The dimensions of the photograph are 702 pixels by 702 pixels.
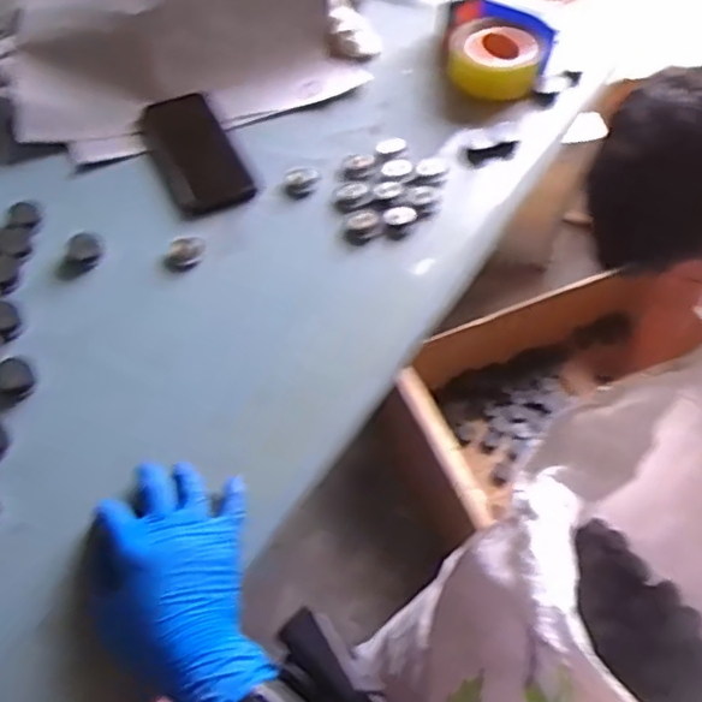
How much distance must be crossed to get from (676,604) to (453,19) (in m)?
0.729

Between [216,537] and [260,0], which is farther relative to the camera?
[260,0]

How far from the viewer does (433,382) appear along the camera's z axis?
131.5cm

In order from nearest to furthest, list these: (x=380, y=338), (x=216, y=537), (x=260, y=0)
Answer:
1. (x=216, y=537)
2. (x=380, y=338)
3. (x=260, y=0)

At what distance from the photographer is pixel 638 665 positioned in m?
0.828

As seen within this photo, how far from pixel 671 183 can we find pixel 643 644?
517mm

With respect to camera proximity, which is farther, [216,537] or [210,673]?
[216,537]

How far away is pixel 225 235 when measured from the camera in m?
0.709

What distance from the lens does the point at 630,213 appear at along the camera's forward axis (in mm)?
682

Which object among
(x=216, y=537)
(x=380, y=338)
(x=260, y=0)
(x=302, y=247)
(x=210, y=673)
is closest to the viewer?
(x=210, y=673)

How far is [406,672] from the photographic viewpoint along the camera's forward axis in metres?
0.851

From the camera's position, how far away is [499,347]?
135.5 centimetres

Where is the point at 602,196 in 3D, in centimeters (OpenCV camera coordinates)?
(23.6, -14.5, 69.3)

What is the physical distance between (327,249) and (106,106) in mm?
327

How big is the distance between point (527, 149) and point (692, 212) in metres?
0.201

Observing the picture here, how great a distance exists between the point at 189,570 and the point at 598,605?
1.954 feet

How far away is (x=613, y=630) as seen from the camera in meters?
0.854

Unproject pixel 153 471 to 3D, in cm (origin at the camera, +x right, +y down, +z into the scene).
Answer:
(-14.3, 8.8, 53.6)

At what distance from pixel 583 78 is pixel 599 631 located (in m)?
0.650

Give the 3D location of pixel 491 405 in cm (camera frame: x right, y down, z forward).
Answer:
(26.4, 10.3, 139.0)

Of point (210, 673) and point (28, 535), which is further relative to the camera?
point (28, 535)

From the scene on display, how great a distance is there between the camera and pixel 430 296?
26.22 inches

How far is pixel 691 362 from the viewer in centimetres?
69.5
